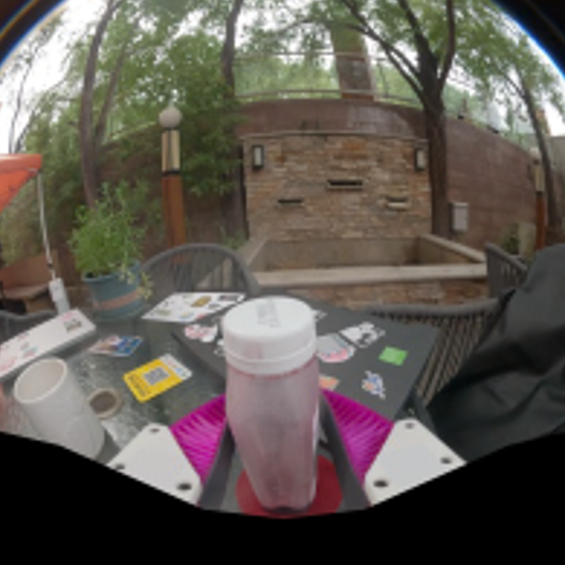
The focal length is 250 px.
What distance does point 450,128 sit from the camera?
2574 millimetres

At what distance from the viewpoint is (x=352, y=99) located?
9.012 feet

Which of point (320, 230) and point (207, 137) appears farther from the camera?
point (320, 230)

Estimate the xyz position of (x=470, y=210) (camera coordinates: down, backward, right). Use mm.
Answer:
(-1131, -2939, 2872)

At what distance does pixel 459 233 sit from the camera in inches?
120.84

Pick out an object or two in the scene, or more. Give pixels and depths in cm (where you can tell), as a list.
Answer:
- white cup (56, 404)
- clear bottle (270, 401)
- brick wall (337, 175): 309.7 cm
- worktop (395, 357)

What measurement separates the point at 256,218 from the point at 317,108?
1.795 m

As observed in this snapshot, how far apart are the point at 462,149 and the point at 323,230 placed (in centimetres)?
262.8

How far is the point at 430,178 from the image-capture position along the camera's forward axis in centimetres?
295.1

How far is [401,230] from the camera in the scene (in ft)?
10.651

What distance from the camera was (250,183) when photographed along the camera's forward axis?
318.9cm

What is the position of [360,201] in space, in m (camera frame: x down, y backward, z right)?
(-1.098, -3.182, 1.049)

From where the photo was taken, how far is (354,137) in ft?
9.567

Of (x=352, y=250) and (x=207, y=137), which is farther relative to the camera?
(x=352, y=250)

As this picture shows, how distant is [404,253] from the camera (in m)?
3.330

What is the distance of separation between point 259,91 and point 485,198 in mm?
3780

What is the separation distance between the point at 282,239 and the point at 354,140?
171.3 centimetres
